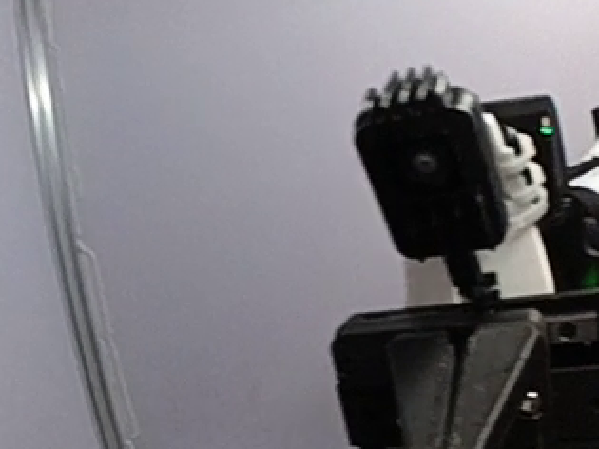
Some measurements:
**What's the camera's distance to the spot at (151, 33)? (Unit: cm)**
The spot at (151, 33) sits about 85 cm away.

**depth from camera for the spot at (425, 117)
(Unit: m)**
Roughly 0.16 m.

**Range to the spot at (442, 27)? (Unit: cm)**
Close to 71 cm.

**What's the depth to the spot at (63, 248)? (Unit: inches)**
It's roughly 37 in from the lens.

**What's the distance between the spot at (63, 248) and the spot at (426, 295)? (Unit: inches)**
roughly 33 in

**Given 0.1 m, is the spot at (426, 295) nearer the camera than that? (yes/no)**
No.

